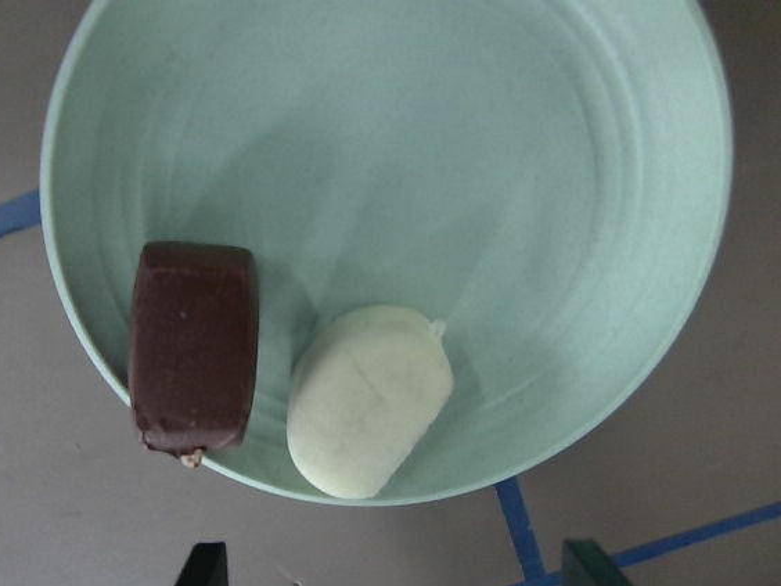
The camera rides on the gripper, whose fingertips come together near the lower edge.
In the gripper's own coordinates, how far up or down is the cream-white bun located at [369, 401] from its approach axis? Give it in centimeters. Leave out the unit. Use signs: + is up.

3.3

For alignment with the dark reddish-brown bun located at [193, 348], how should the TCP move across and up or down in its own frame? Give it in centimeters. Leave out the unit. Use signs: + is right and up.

[-5.5, 5.1]

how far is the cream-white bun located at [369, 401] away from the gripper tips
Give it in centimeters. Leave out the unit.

5.3

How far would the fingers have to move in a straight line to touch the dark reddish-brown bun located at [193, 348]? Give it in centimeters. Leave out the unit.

7.9

